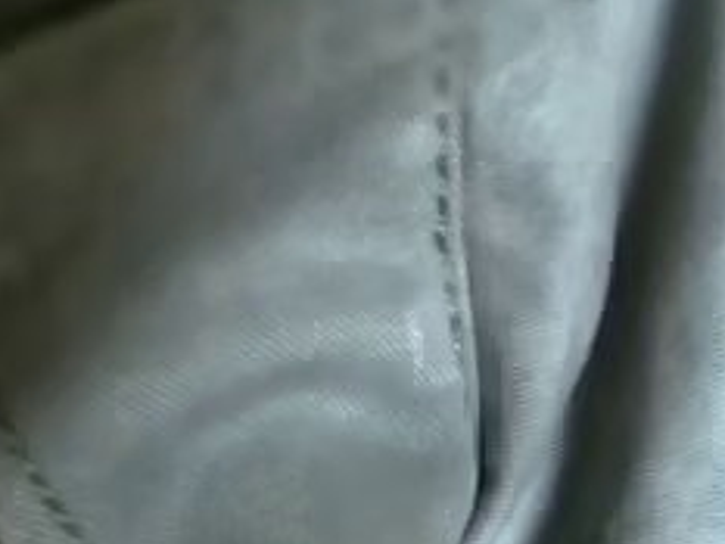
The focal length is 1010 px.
Can you tell how far the surface at (x=309, y=110) is from the camera? Roughly is fine.
4in.
Can you tell how far the surface at (x=48, y=147) is from the camera? Roughly is fine.
3in.
Can you tell how far the surface at (x=122, y=10) is from the camera? Roughly is fine.
3in.
Can you tell how far the surface at (x=73, y=91) is from the camera? Roughly is fine.
3in.
Can you tell how far the surface at (x=247, y=458) is from the camera? Roughly is fine.
4in.
